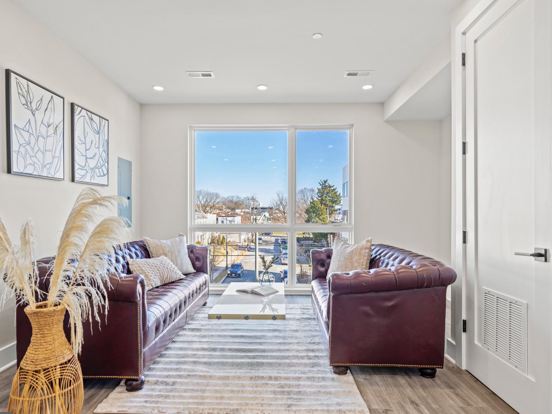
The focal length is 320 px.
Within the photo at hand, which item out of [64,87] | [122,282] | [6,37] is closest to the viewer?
[122,282]

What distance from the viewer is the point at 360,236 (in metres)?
4.57

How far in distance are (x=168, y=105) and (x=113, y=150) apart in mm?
1198

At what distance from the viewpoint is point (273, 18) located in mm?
2612

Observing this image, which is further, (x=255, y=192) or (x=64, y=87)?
(x=255, y=192)

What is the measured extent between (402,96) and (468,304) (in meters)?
2.61

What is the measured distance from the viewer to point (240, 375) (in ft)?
7.28

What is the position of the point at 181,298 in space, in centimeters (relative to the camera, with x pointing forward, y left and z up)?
(282, 85, -82)

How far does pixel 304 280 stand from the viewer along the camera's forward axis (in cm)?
469

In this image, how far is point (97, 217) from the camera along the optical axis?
3338 millimetres

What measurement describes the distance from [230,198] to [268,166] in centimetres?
74

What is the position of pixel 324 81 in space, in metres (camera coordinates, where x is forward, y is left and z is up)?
(3.86, -0.59, 1.51)

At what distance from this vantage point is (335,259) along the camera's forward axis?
3265 mm

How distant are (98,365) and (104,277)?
0.65m

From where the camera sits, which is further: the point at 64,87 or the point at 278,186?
the point at 278,186

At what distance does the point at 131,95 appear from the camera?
170 inches

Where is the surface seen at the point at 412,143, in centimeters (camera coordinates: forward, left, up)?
(460, -197, 91)

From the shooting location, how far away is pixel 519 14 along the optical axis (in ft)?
6.03

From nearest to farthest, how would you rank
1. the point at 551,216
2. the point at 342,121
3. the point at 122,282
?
the point at 551,216, the point at 122,282, the point at 342,121

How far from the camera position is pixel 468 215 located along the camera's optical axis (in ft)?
7.56

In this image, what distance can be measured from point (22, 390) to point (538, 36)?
123 inches

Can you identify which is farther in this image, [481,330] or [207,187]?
[207,187]

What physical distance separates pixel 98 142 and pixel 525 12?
12.4ft
